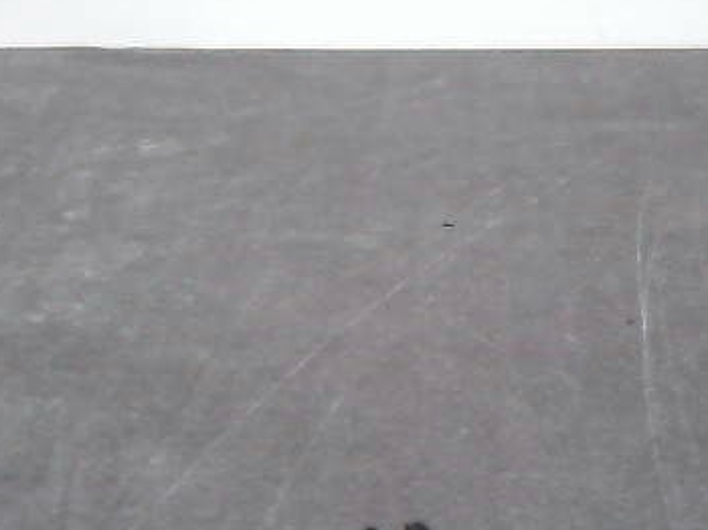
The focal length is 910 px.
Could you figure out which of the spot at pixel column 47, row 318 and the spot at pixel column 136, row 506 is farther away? The spot at pixel column 47, row 318
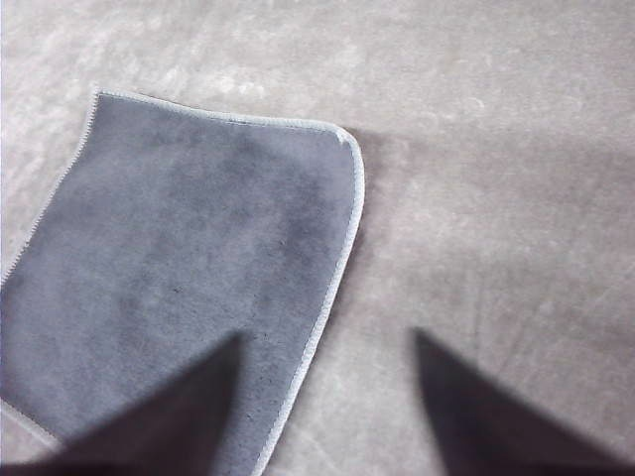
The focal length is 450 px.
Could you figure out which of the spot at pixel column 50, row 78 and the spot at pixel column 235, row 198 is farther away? The spot at pixel column 50, row 78
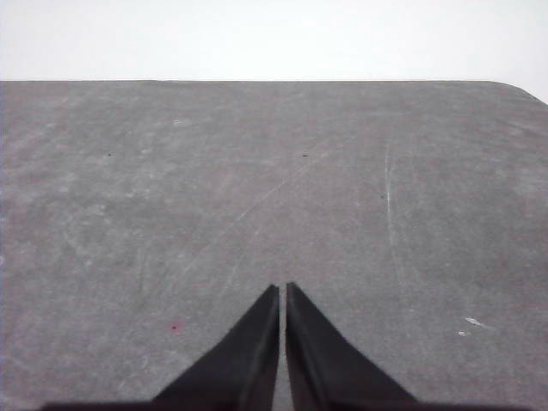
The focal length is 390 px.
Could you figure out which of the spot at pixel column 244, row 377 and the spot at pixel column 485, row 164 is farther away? The spot at pixel column 485, row 164
